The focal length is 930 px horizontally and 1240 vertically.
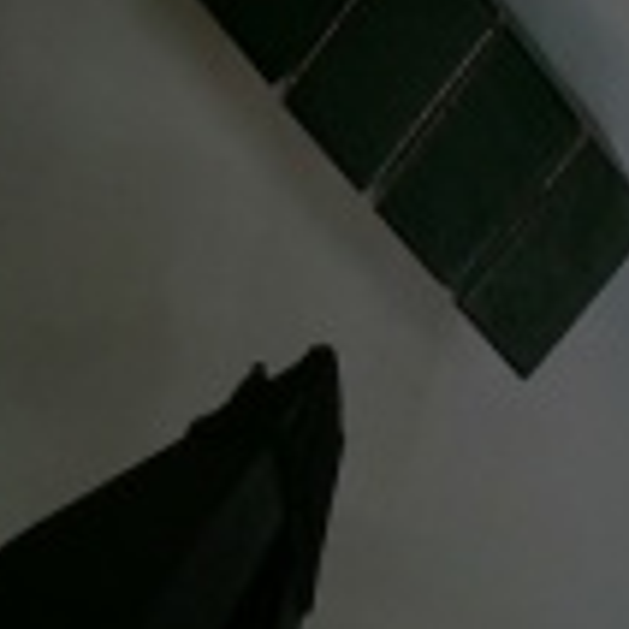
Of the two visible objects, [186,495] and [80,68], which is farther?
[80,68]

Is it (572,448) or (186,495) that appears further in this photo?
(572,448)

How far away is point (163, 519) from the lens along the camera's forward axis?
0.322ft

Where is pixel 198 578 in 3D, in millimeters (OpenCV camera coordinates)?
(-11, 19, 94)

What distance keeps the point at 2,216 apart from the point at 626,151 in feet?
0.459

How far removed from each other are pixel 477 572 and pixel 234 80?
0.386ft

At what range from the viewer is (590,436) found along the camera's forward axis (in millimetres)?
234

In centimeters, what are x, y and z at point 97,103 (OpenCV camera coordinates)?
(-4.5, -3.4, 20.8)

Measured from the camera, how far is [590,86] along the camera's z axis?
20.2cm

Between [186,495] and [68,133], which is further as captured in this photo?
[68,133]

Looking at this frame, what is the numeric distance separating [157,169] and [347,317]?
5.0cm

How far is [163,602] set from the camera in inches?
3.37

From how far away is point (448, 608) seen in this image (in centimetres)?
25.4

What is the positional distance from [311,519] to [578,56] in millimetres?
110

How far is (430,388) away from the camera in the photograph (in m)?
0.230

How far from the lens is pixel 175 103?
0.207m

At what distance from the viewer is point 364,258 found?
0.219 meters

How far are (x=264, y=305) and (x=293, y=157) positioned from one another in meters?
0.029

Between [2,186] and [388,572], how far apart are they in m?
0.118

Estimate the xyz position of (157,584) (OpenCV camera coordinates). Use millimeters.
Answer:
(-14, 18, 87)

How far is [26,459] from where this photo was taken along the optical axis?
0.784ft
